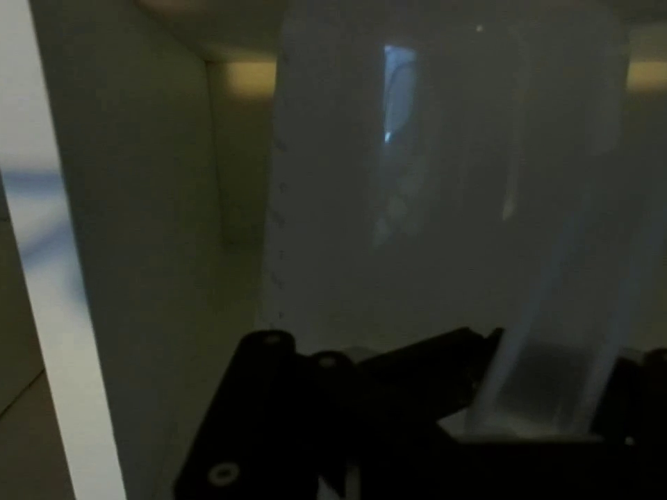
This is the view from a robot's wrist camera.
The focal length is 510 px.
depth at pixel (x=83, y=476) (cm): 15.6
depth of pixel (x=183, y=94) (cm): 33.1
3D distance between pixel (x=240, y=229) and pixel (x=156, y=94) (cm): 26.0
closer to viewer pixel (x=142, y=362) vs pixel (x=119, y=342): pixel (x=119, y=342)
